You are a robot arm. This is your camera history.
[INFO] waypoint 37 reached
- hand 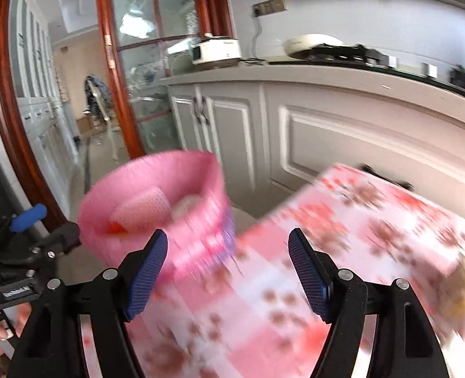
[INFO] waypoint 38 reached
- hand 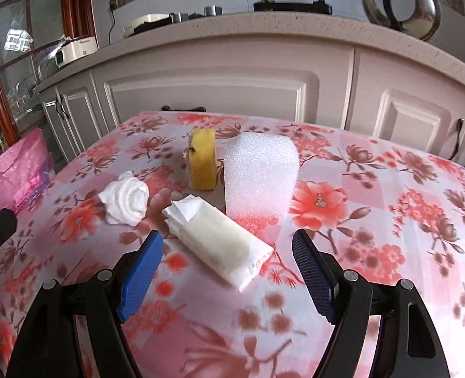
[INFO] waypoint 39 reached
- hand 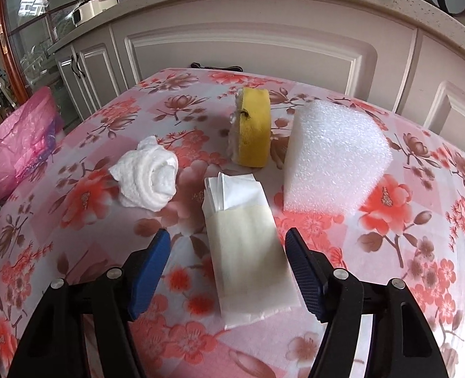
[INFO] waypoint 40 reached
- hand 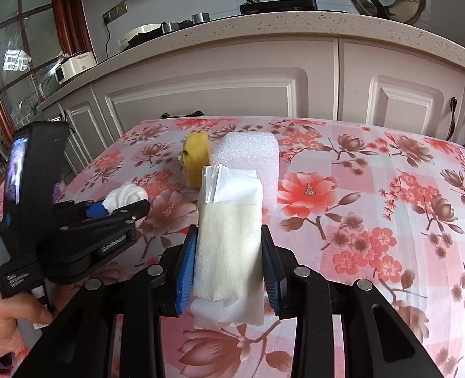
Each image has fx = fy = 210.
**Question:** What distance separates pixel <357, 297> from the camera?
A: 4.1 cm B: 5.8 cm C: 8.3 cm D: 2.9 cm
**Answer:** B

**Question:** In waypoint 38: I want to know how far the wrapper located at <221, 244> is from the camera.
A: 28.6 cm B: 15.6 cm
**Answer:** B

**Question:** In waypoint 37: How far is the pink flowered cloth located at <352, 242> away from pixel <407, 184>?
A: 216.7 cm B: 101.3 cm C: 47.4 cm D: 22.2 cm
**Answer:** D

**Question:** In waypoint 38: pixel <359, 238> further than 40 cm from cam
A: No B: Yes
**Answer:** A

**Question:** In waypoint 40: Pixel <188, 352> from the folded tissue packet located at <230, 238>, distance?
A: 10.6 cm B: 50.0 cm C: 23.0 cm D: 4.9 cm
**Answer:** A

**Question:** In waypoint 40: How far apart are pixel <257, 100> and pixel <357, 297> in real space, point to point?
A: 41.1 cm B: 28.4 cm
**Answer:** A

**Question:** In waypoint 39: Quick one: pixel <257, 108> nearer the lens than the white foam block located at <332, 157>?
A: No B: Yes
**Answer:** A

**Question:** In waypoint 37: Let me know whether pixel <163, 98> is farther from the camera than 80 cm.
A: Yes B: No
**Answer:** A

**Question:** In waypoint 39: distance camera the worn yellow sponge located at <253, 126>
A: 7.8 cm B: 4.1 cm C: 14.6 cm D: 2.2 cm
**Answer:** C

